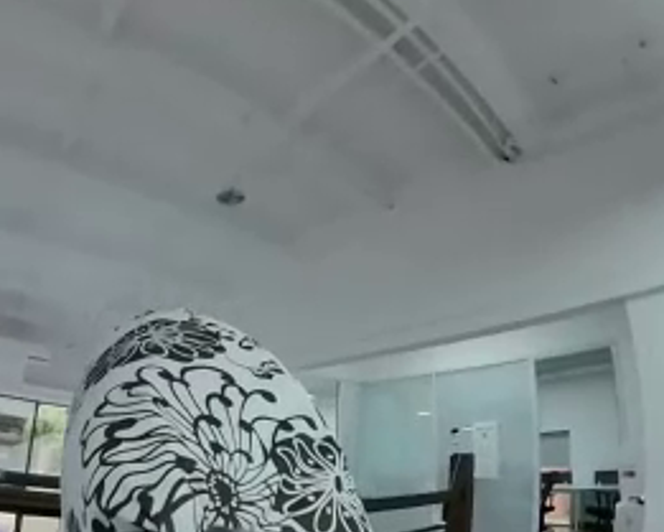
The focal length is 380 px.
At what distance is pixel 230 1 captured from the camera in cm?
220.8

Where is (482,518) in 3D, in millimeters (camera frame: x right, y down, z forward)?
(2021, 2877, 4208)

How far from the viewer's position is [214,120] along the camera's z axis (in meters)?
3.063

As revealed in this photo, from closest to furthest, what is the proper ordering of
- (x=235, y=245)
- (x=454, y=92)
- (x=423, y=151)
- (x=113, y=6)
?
(x=113, y=6)
(x=454, y=92)
(x=423, y=151)
(x=235, y=245)

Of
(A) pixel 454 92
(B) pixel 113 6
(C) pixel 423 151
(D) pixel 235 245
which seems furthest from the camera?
(D) pixel 235 245

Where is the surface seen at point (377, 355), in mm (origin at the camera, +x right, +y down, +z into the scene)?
(461, 838, 3765)

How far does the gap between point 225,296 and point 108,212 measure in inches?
96.44

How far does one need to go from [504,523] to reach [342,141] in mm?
4458

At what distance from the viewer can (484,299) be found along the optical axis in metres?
3.189

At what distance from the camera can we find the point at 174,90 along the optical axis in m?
2.724

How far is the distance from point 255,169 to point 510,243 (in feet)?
7.438

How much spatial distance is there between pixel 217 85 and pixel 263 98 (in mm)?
361

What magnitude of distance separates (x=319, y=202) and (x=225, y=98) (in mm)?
1610

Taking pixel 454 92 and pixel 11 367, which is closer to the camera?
pixel 454 92

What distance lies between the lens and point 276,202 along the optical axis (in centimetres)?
413.7

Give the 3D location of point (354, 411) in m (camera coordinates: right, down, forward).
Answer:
(0.442, 2.238, 5.938)

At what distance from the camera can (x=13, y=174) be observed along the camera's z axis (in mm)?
3057

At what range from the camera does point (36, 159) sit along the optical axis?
2.983 meters

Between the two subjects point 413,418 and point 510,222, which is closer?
point 510,222

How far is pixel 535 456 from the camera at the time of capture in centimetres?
415.0

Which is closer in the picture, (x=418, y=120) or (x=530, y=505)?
(x=418, y=120)

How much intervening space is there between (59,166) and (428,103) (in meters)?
3.332

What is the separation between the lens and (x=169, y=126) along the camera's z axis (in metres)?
3.024
